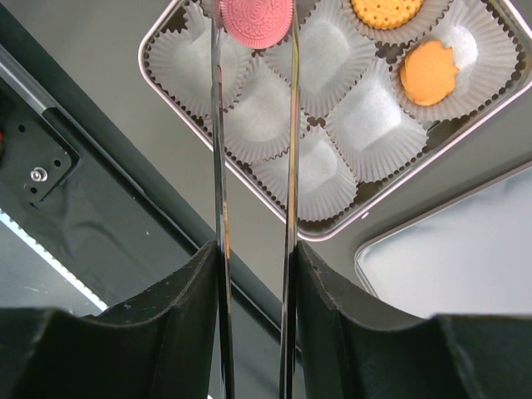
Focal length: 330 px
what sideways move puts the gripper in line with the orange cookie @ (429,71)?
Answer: 11.5cm to the right
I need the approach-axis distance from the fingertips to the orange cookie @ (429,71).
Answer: 12.8cm
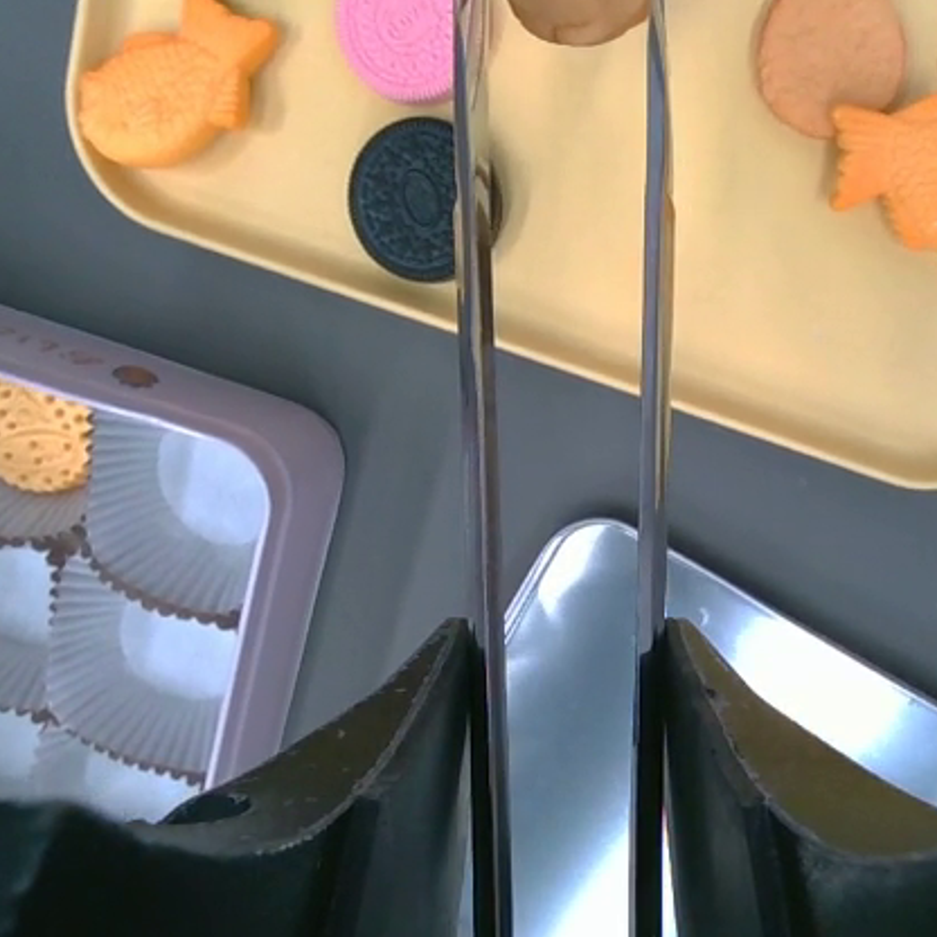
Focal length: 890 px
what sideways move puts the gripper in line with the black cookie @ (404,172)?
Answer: 5.1cm to the left
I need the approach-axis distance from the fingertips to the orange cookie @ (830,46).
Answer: 17.7cm
